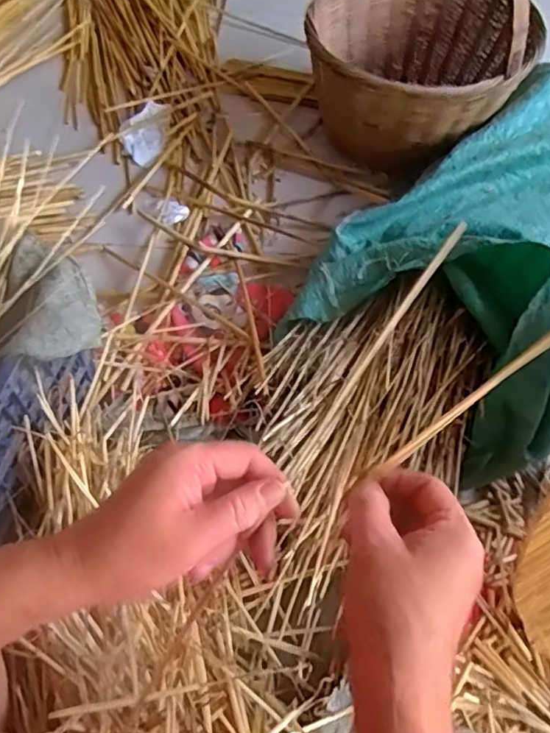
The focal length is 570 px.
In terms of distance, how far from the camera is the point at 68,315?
0.635 m

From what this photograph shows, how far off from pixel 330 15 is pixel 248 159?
0.348 metres

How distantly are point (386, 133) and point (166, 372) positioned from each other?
59.7 centimetres

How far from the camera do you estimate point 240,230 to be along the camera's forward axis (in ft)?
3.534

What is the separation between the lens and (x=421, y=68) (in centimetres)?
128.4

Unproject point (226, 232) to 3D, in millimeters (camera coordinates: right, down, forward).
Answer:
(-93, -254, 1065)

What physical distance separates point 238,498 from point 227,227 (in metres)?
0.857

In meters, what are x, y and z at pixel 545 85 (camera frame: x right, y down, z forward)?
(0.506, -0.530, 1.073)

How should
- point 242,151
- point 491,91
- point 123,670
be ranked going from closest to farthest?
point 123,670, point 491,91, point 242,151

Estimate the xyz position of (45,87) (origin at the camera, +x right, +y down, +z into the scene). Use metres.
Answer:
(-0.525, -0.637, 1.253)

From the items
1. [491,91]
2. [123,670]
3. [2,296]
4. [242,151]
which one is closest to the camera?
[123,670]

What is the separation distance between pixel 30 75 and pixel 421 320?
1064mm

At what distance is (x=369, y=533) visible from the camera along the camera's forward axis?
0.980ft

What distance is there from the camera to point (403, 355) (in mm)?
816

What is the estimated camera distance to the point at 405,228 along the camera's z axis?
3.221ft

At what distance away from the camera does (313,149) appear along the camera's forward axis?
3.989 ft

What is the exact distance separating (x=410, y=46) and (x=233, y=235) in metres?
0.621

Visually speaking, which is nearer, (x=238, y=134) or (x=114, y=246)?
(x=114, y=246)

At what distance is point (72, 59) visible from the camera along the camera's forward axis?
1.293 meters

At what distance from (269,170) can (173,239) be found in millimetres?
274

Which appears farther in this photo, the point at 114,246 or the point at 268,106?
the point at 268,106

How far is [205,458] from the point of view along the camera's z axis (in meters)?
0.306

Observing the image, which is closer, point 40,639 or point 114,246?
point 40,639
